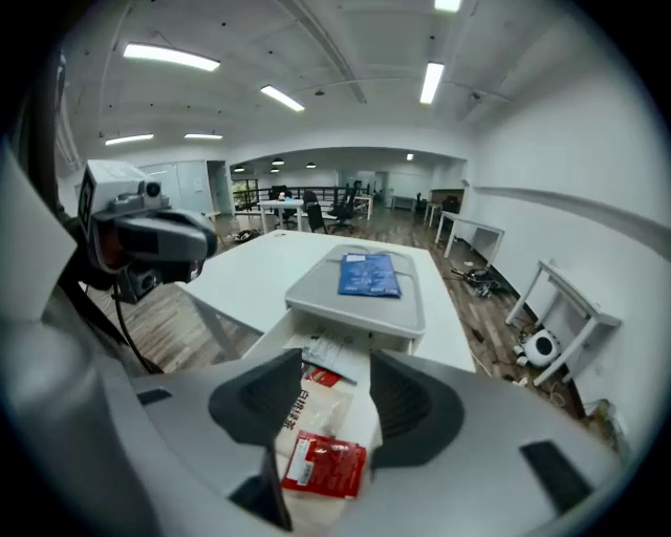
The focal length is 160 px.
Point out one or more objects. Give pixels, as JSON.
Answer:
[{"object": "red packet", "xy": [326, 463]}]

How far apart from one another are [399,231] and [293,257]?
3.86 m

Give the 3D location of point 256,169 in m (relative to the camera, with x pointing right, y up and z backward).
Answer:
(-2.913, 3.676, -4.773)

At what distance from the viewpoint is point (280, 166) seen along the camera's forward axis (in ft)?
15.36

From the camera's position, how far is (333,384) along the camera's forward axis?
6.67 inches

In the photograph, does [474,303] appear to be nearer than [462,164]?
Yes

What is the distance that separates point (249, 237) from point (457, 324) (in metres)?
3.38

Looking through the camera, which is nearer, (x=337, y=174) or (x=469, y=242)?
(x=469, y=242)

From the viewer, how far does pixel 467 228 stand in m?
3.24

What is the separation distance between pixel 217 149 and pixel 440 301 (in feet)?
23.30

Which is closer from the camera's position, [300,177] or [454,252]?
[454,252]

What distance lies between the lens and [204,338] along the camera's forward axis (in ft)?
3.21

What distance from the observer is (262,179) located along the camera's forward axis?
4991 millimetres

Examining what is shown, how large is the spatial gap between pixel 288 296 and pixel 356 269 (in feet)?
0.41

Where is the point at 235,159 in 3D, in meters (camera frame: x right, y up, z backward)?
(-3.452, 3.780, -4.172)

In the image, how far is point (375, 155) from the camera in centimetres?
436.7

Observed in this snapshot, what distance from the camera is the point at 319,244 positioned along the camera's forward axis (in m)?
0.65

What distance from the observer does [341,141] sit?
11.129 ft
